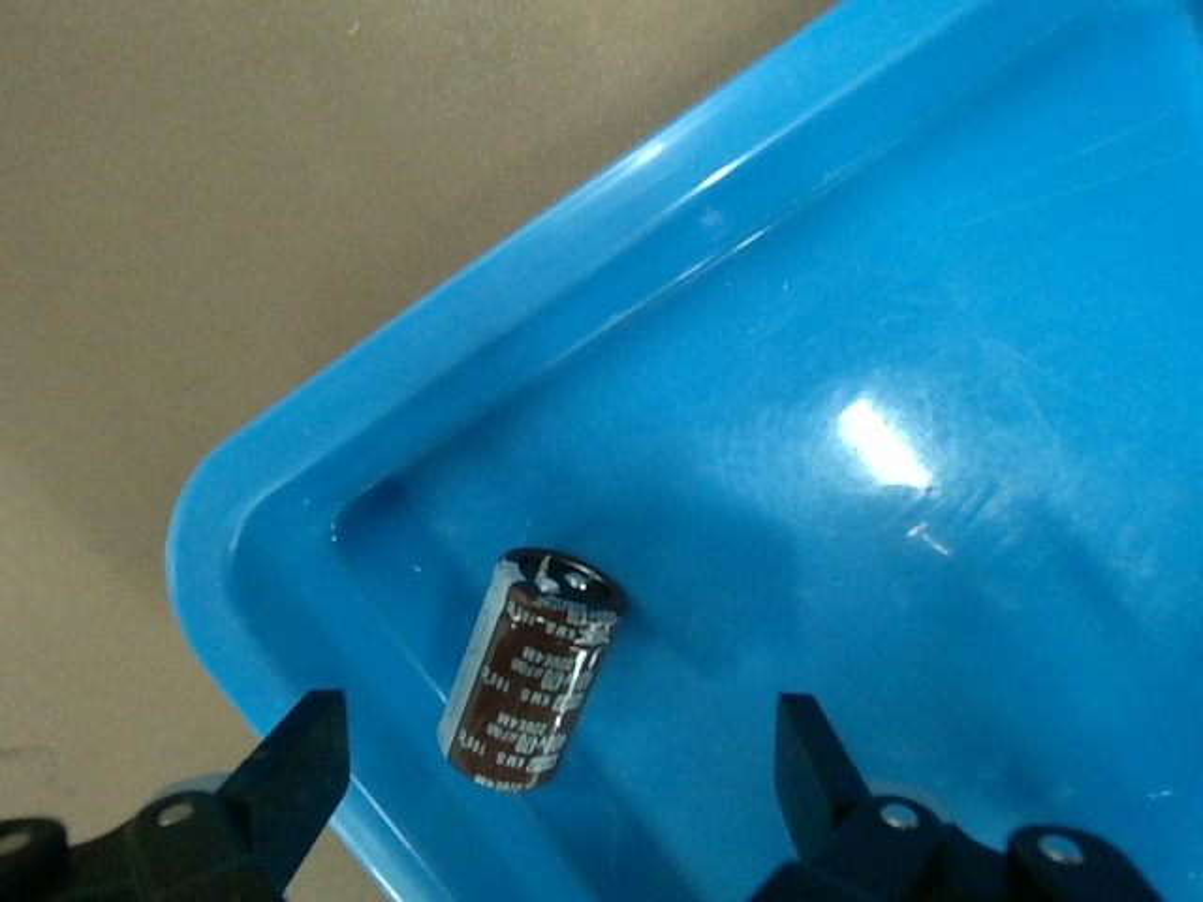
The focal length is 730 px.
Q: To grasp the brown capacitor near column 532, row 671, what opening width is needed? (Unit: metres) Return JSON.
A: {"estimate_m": 0.028}
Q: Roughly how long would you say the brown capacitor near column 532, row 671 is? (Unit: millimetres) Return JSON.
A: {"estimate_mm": 53}
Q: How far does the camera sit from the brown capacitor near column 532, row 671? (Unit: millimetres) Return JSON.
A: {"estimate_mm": 149}
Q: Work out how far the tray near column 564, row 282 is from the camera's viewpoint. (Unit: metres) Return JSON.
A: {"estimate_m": 0.132}
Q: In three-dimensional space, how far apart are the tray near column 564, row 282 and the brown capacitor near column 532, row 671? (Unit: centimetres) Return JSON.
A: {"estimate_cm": 7.8}
